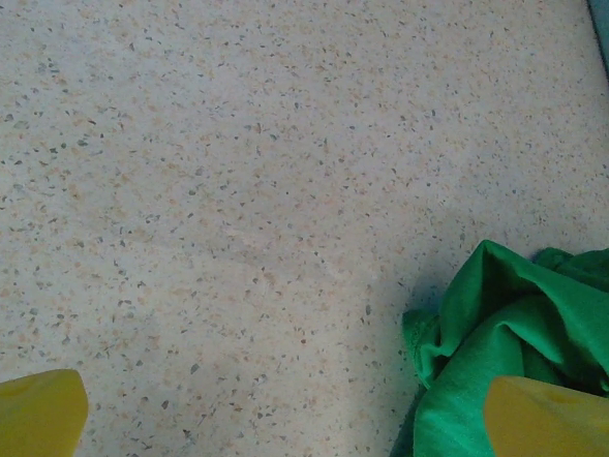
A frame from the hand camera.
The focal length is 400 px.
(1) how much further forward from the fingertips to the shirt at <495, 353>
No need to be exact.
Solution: 6cm
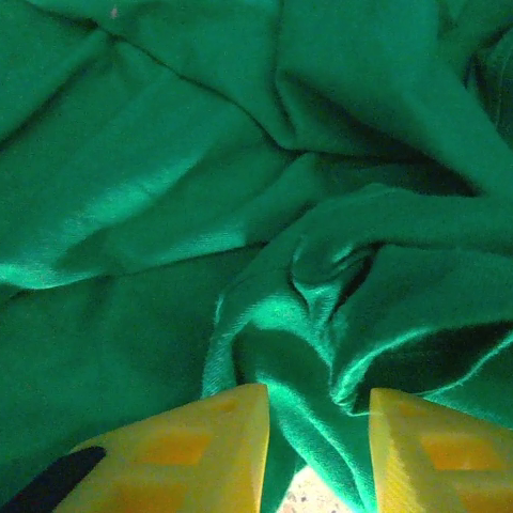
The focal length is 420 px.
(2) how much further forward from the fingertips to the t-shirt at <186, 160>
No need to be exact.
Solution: 7cm
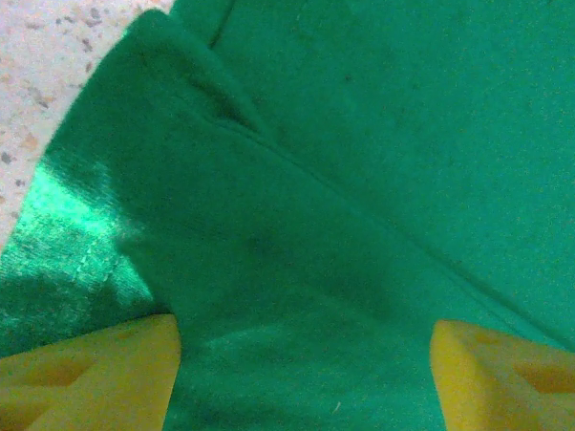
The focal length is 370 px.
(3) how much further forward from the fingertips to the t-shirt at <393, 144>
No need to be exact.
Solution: 4cm
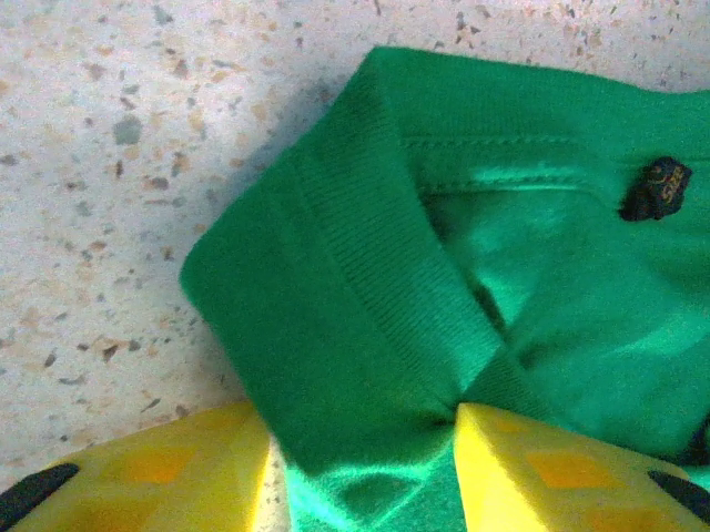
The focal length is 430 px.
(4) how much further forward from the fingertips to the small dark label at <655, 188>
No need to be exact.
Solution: 5cm
